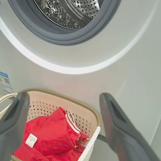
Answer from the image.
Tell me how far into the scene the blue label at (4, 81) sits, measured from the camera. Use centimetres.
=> 67.5cm.
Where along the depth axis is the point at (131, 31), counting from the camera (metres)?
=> 0.400m.
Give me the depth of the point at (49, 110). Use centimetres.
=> 58.4cm.
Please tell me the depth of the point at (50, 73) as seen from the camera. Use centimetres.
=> 52.2cm.
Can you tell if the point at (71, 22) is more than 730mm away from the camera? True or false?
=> False.
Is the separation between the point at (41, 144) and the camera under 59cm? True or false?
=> True.
